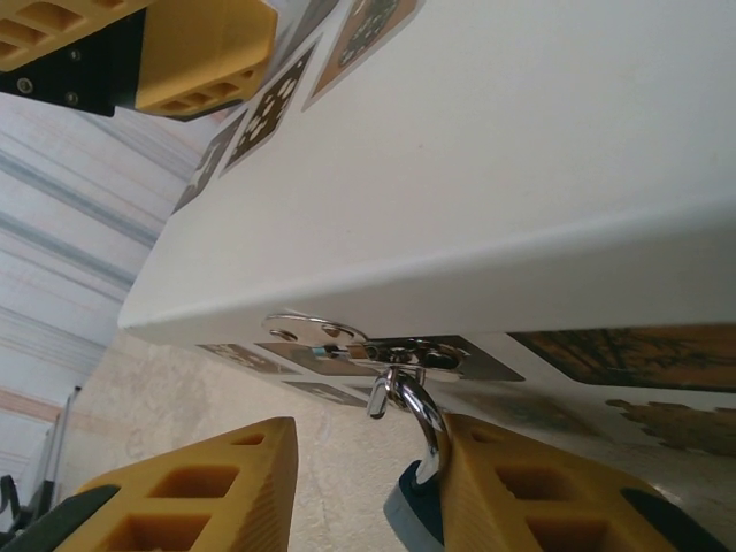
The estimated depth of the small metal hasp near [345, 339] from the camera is 3.5 in.
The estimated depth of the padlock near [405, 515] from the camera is 3.7 in.
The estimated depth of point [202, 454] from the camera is 2.9 in.
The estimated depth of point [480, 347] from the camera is 2.8 in.
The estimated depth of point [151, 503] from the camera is 2.4 in.
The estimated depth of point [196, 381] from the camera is 12.2 in.
